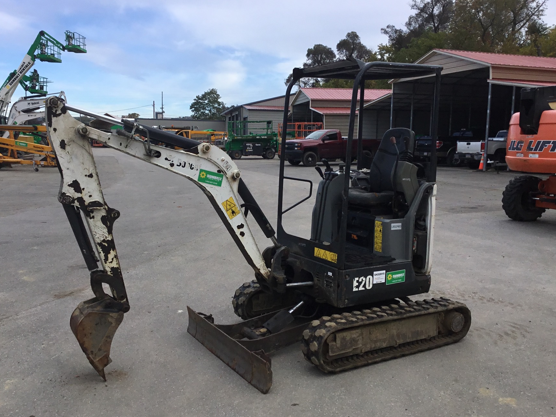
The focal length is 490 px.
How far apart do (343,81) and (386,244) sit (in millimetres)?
49304

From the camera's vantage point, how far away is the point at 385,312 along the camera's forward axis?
432 centimetres

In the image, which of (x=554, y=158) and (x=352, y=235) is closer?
(x=352, y=235)

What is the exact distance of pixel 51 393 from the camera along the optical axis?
3.65m

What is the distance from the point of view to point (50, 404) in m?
3.50

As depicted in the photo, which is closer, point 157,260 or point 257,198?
point 157,260

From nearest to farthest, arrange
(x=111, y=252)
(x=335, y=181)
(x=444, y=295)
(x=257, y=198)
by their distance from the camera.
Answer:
(x=111, y=252), (x=335, y=181), (x=444, y=295), (x=257, y=198)

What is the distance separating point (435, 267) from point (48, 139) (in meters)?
5.57

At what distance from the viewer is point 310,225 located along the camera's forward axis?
10.4m

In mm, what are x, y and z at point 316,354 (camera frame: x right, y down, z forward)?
(303, 1141, 3845)

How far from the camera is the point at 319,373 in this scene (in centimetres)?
402

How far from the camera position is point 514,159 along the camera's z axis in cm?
983

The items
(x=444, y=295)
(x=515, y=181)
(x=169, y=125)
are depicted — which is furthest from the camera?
(x=169, y=125)

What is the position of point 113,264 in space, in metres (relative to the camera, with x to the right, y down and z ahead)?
(-1.25, 0.43, 3.72)

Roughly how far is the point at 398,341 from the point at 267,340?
117 cm

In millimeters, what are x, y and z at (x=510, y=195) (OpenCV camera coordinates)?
(4980, -285, 10610)

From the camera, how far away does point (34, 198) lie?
14035mm

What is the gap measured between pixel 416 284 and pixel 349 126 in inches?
66.6

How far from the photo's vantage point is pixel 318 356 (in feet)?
12.6

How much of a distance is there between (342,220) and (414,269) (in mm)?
1254

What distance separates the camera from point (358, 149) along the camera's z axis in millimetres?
6033

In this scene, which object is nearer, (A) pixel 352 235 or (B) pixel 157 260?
(A) pixel 352 235

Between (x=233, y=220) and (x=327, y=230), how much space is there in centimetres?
100
